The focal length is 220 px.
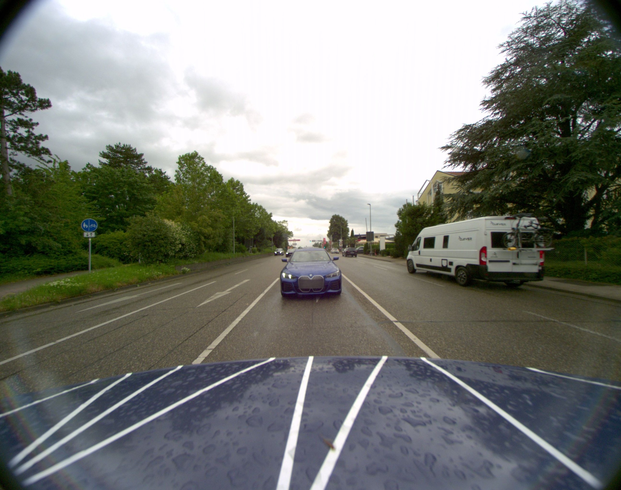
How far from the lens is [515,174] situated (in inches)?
453

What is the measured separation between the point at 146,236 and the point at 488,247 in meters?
16.7

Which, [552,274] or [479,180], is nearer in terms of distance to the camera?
[552,274]

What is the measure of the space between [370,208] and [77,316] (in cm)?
3645

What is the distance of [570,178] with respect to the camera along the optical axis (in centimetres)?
911

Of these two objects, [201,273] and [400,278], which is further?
[201,273]

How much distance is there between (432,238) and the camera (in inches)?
386

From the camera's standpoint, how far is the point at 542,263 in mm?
6121

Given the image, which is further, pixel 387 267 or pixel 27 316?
pixel 387 267

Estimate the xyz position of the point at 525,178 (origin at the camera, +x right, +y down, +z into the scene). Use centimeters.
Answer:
(1154, -371, 1176)

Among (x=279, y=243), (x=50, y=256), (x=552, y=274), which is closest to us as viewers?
(x=552, y=274)

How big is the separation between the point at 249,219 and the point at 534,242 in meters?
28.9

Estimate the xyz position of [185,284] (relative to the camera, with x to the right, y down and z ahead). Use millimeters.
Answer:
(-6378, 1869, 11029)

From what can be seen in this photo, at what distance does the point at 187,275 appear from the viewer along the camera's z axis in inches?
566

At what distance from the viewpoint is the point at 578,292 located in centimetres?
693

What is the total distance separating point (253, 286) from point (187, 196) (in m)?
14.1

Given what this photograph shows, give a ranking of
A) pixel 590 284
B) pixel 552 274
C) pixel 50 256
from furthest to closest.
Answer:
pixel 50 256
pixel 590 284
pixel 552 274

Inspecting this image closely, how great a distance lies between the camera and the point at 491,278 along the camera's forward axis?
22.1ft

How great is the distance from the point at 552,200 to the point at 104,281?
67.0 ft

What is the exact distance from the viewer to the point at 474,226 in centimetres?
749

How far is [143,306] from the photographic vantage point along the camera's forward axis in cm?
676

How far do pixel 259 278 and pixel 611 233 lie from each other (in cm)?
1717

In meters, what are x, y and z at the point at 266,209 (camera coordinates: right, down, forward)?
(-10.63, -8.82, 50.69)
